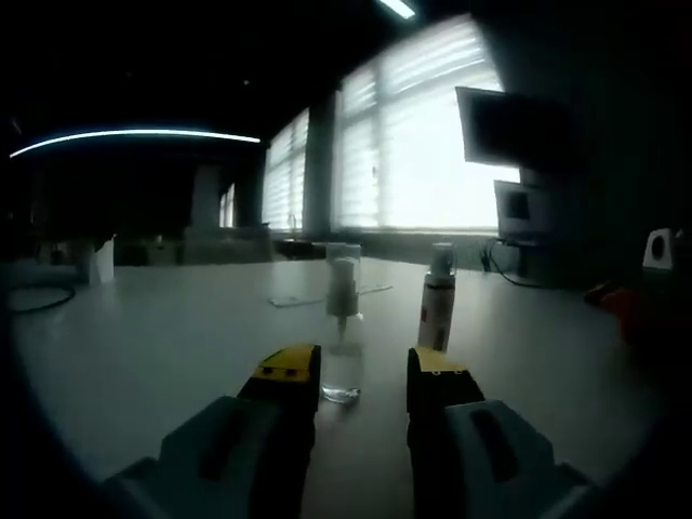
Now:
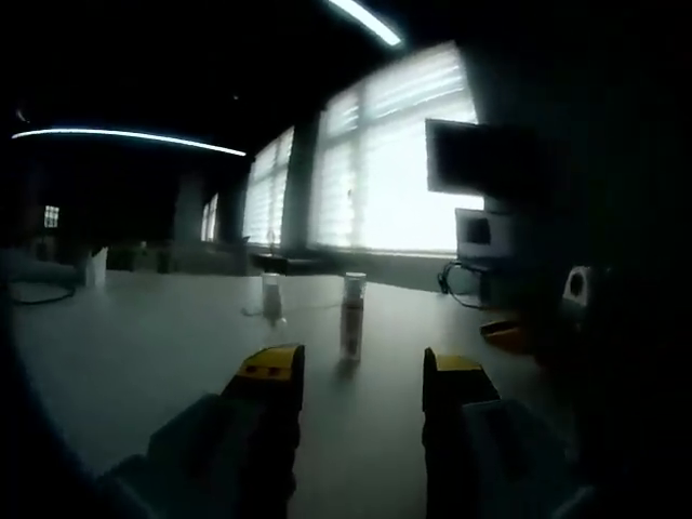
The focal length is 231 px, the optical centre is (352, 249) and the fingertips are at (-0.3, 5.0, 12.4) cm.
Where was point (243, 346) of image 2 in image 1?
[268, 338]
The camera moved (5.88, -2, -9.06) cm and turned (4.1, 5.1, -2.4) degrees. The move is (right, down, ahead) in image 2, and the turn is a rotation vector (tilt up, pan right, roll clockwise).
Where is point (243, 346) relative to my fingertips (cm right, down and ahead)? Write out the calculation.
Same point in image 1: (268, 338)
Lens distortion: too large to triangulate
Estimated depth ≈ 29.6 cm
Right of the camera ≈ -16.3 cm
Down from the camera ≈ 14.5 cm
From the fingertips = (right, down, depth) − fingertips = (-16.3, 14.5, 29.6) − (-0.3, 5.0, 12.4) = (-16.0, 9.5, 17.2) cm
Would the fingertips close on that exact spot? no
